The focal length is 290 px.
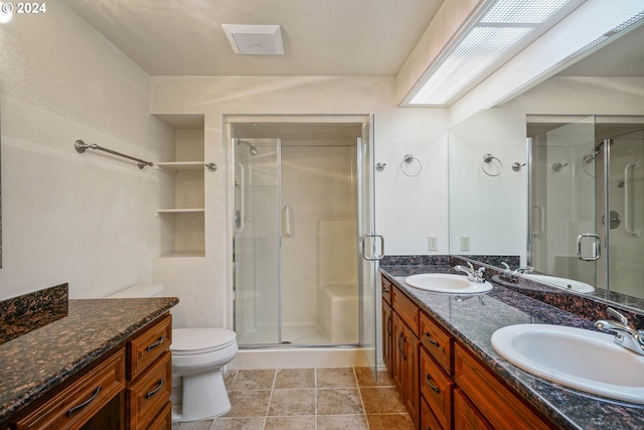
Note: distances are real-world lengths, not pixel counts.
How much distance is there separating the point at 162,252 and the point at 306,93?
1.84 metres

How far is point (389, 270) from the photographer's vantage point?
2.27m

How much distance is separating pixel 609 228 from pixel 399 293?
1069mm

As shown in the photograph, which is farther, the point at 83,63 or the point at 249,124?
the point at 249,124

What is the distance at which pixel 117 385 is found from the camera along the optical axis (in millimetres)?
1076

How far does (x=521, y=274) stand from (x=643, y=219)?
2.25 feet

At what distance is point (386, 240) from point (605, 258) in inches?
54.3

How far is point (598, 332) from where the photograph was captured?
3.32 feet

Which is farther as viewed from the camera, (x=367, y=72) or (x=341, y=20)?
(x=367, y=72)

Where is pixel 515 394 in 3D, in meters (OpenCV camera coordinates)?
(0.54, 0.50, 0.80)

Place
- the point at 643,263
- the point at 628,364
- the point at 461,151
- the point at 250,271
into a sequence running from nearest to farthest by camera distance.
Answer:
the point at 628,364
the point at 643,263
the point at 461,151
the point at 250,271

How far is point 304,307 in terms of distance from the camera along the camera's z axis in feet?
10.8

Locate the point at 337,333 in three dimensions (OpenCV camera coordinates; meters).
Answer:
(0.15, 1.12, 2.70)

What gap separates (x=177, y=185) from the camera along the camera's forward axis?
2748mm

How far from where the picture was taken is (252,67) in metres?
2.22

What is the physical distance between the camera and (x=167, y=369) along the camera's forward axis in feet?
4.76

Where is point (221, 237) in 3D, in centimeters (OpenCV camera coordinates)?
(-83, 18, 237)

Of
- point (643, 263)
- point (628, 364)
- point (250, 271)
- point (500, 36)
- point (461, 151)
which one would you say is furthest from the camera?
point (250, 271)

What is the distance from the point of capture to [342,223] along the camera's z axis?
3283 mm

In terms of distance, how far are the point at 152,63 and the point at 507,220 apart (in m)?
2.76

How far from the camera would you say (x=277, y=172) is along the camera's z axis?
9.12 ft

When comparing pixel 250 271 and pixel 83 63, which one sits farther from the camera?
pixel 250 271

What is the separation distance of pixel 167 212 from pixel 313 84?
1.71 meters
